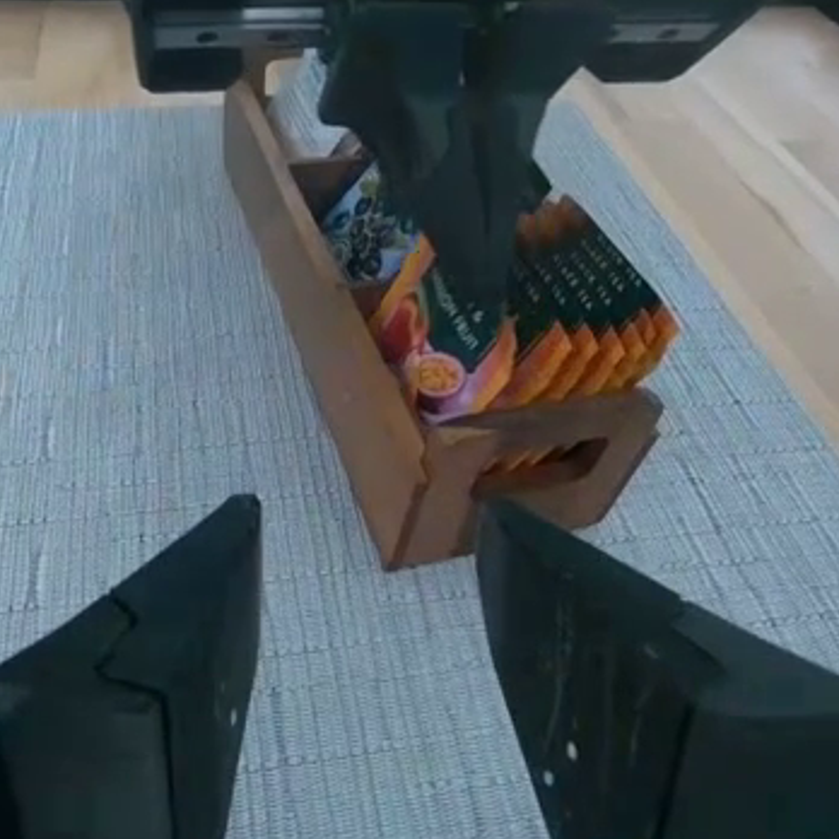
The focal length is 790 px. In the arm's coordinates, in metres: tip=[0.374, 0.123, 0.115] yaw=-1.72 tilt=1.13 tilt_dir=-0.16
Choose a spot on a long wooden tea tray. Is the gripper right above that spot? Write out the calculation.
Long wooden tea tray: pixel (362, 430)
Spot straight below the gripper: (328, 830)
Gap right in the image ~ 0.010 m
Gap up in the image ~ 0.108 m
Image right, in the arm's axes = (cos(yaw), sin(yaw)) = (cos(-1.72), sin(-1.72)) = (-0.149, -0.989)
Image up, in the arm's axes = (-sin(yaw), cos(yaw)) = (0.989, -0.149)
Move = gap right * image right + gap up * image up = 0.010 * (-0.149, -0.989) + 0.108 * (0.989, -0.149) = (0.105, -0.026) m
Goal = tip + move = (0.374, 0.123) + (0.105, -0.026) = (0.479, 0.097) m
Length of the move = sqrt(0.105**2 + (-0.026)**2) = 0.108 m
Lined up (within 0.02 m)? 0.108 >= 0.02, so no
